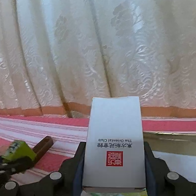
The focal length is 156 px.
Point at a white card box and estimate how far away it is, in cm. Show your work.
Position in the image: (115, 141)
Edges: (85, 145), (143, 144)
Span in the image = sqrt((143 - 85)**2 + (145 - 144)**2) = 58 px
Actual span ~ 3.9 cm
Distance = focal length * actual span / span in the image = 156 * 3.9 / 58 = 10.5 cm
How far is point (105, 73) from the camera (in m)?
0.403
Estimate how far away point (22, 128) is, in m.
0.422
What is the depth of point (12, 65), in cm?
41.9
